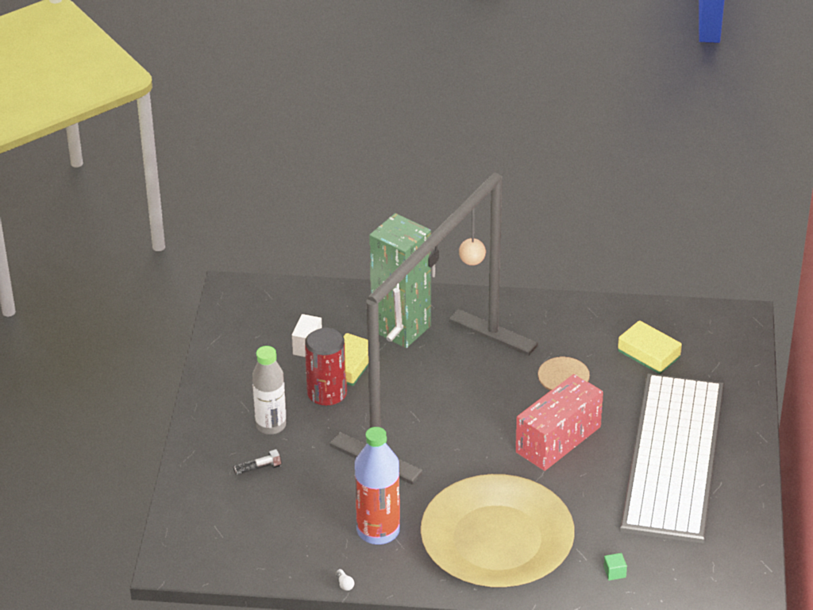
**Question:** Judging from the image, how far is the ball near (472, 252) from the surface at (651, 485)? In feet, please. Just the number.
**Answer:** 1.6

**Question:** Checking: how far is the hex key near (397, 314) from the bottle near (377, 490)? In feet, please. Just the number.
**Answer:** 0.9

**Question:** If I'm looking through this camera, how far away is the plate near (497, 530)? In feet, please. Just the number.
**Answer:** 11.7

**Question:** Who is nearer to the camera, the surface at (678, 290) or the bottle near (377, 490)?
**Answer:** bottle near (377, 490)

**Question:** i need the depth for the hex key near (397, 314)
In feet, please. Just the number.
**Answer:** 11.6

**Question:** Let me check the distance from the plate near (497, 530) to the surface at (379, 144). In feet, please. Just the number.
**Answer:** 6.6

